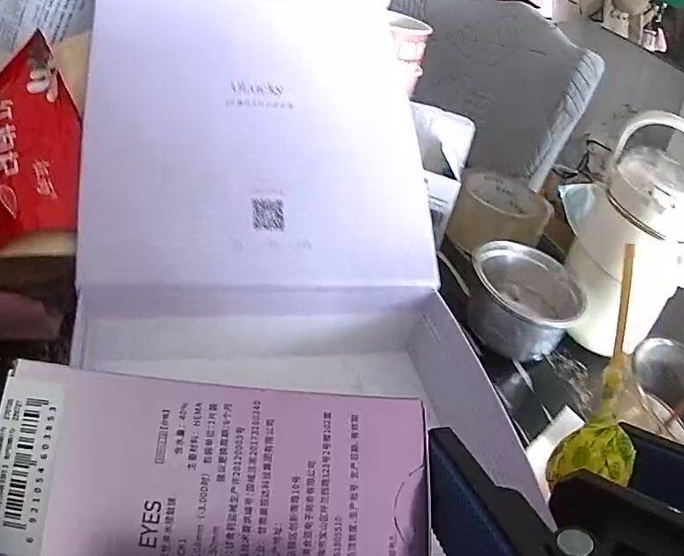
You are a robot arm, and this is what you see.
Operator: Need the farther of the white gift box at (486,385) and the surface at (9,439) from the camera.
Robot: white gift box at (486,385)
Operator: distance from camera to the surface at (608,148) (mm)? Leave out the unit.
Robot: 1863
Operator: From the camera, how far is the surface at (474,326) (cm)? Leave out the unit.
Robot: 41
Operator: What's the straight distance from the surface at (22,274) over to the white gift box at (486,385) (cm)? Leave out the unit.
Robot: 28
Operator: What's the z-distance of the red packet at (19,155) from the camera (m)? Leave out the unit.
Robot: 0.28
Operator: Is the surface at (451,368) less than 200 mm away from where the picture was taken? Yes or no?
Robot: No.
